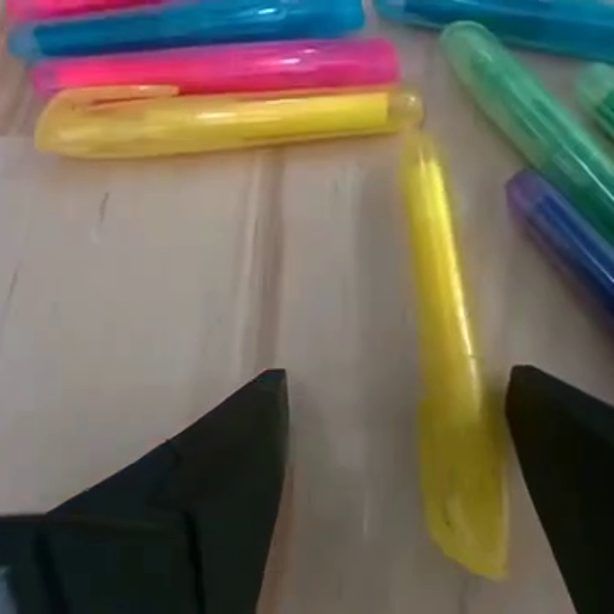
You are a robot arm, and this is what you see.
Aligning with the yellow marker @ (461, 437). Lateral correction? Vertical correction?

Right by 0.009 meters, down by 0.004 meters.

